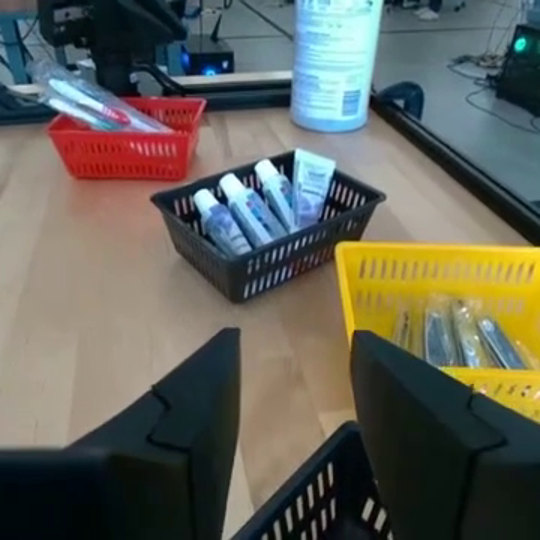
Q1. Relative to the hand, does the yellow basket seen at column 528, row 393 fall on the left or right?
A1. right

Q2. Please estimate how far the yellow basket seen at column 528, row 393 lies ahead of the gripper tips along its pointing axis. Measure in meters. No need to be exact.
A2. ~0.11 m

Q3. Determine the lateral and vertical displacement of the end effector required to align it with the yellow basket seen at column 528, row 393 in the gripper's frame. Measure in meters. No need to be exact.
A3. right by 0.13 m; down by 0.09 m

